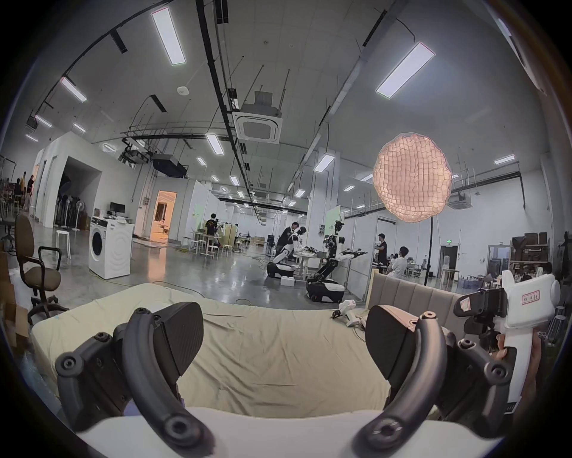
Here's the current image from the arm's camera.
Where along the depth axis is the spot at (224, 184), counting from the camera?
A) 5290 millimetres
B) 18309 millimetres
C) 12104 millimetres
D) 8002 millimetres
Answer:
D
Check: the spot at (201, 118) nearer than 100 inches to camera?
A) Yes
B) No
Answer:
B
